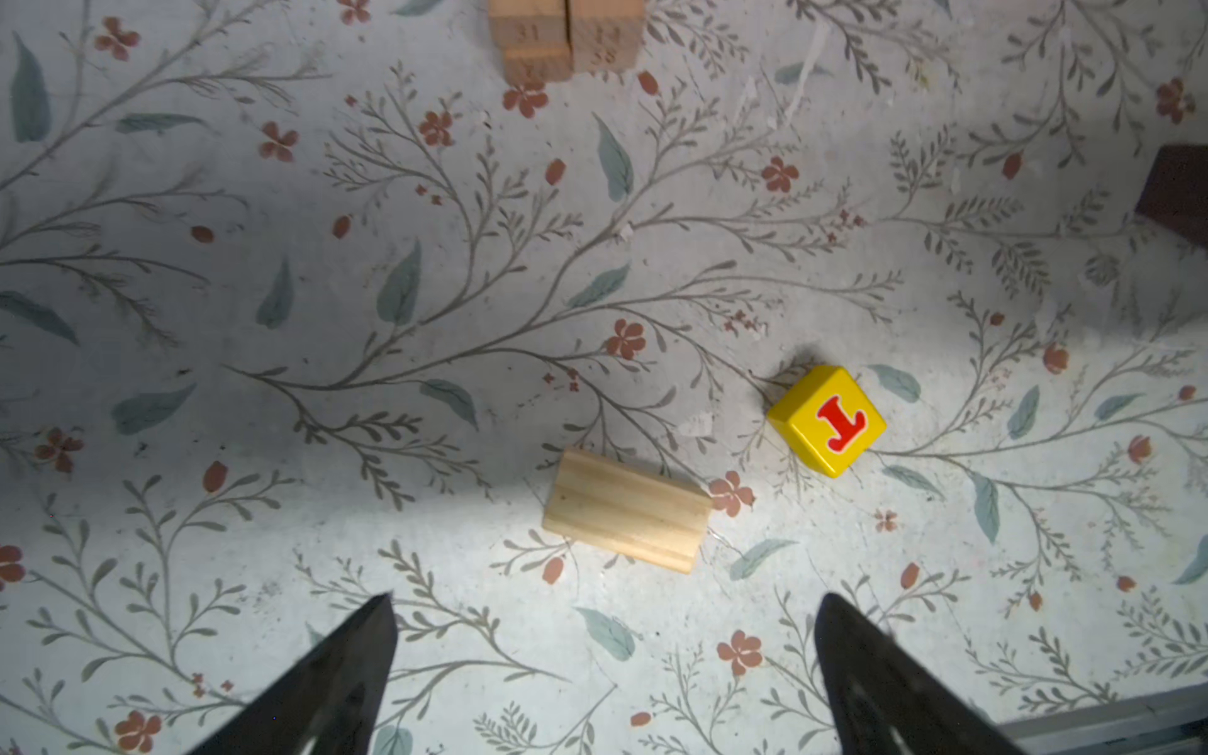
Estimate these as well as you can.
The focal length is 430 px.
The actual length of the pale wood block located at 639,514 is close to 6 cm.
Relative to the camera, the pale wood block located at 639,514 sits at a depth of 16 cm.
